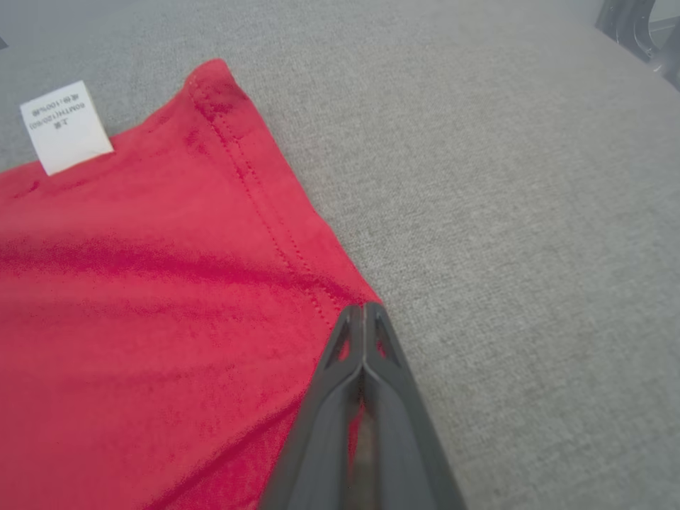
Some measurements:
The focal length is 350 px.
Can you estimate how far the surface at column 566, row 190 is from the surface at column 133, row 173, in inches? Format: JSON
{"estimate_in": 6.3}
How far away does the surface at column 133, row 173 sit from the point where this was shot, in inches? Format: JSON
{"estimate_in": 5.5}
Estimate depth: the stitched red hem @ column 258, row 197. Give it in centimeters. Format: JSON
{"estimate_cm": 12.4}
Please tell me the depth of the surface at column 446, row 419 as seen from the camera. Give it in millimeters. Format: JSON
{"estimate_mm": 83}
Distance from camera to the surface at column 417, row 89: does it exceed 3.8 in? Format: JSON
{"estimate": true}
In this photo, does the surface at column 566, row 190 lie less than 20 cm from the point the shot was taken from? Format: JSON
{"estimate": true}
